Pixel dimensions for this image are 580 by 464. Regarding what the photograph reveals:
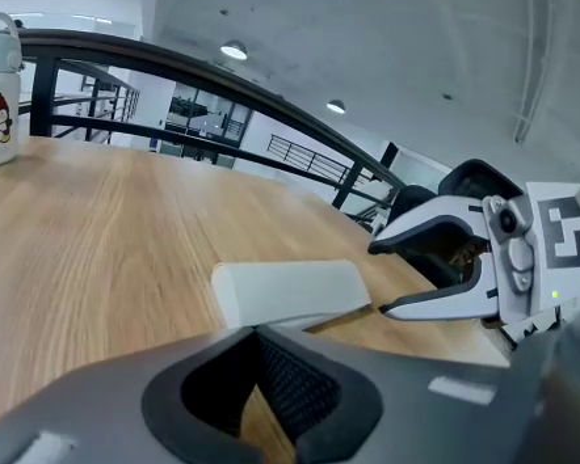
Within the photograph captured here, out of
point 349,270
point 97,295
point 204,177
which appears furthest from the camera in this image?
point 204,177

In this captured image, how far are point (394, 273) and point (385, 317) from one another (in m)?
0.171

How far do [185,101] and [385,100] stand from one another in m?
5.305

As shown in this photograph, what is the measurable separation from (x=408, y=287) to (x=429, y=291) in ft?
0.752

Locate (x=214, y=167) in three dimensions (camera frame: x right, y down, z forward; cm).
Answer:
(-18.4, -16.4, 45.2)

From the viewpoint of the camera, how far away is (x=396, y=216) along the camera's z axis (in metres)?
0.609

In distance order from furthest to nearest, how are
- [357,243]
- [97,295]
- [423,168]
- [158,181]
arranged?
[423,168] > [357,243] > [158,181] > [97,295]

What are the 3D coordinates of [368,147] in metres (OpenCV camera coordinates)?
(2.280, -2.375, 5.350)

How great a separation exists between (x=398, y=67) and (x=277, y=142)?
391.5 cm

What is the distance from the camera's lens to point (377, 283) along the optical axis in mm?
297

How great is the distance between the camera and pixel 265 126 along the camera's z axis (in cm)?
569.5

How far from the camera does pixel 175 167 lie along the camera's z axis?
0.340 metres

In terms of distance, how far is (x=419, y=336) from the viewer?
22.3 centimetres

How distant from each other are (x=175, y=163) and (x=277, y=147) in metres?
6.247

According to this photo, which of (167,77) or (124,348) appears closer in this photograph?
(124,348)

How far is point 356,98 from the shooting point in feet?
14.768

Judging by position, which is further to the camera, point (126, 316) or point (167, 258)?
point (167, 258)

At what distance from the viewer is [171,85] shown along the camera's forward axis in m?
3.990

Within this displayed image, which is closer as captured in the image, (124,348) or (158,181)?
(124,348)

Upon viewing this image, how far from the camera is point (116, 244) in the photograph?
0.422 feet

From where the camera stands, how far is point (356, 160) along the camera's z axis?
3.480ft

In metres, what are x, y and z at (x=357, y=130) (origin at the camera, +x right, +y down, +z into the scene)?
(2.022, -2.892, 5.329)

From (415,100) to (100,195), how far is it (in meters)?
5.385
